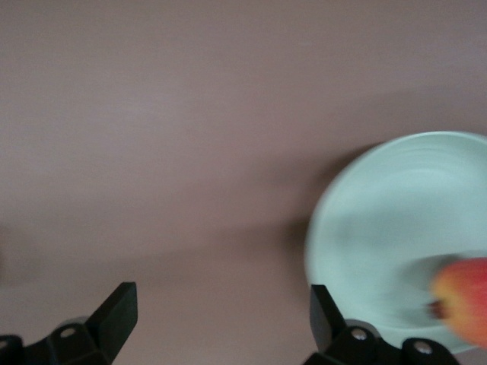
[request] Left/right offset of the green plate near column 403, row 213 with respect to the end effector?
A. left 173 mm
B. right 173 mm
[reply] B. right 173 mm
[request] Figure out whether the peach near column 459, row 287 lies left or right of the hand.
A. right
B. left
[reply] A. right
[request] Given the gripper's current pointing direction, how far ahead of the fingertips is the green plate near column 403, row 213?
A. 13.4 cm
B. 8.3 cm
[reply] A. 13.4 cm
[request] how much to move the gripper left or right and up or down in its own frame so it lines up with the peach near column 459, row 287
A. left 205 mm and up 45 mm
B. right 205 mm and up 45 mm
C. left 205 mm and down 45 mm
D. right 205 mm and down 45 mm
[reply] D. right 205 mm and down 45 mm
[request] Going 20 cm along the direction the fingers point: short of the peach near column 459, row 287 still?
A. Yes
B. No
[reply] B. No
